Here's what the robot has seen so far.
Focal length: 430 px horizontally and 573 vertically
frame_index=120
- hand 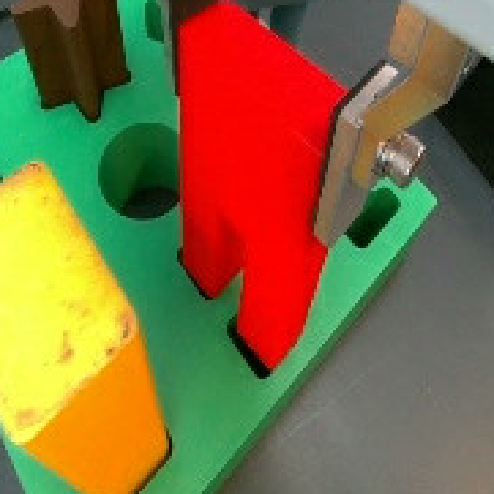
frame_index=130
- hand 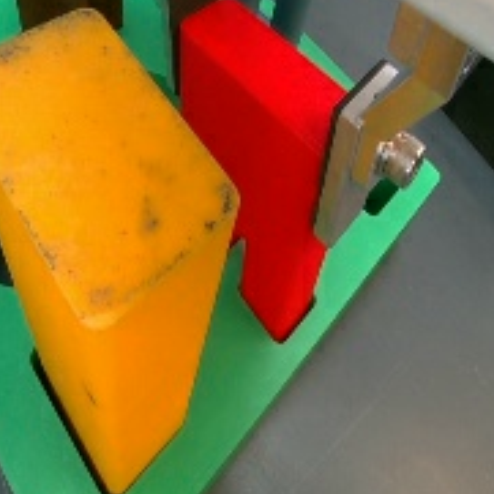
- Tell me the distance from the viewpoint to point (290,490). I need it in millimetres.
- Depth: 205 millimeters.
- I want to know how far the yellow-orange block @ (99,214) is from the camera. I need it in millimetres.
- 68 millimeters from the camera.
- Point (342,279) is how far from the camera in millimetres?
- 211 millimeters, roughly.
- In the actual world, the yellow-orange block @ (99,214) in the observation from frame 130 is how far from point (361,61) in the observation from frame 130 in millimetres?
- The distance is about 337 millimeters.
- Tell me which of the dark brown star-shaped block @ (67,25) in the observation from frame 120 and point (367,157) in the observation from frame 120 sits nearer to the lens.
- It looks like point (367,157) in the observation from frame 120 is nearer.
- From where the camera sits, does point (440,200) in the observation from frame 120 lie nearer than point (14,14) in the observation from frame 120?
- No
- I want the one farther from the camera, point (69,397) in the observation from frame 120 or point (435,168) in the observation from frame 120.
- My answer is point (435,168) in the observation from frame 120.
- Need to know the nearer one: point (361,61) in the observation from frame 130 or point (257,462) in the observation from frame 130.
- Should be point (257,462) in the observation from frame 130.
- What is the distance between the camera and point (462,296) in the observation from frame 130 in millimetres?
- Depth: 278 millimeters.
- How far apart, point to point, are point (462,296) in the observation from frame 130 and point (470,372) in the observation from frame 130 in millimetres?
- Somewhere around 39 millimeters.
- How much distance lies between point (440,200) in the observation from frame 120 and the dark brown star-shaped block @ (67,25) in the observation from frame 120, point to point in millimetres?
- Just about 260 millimeters.
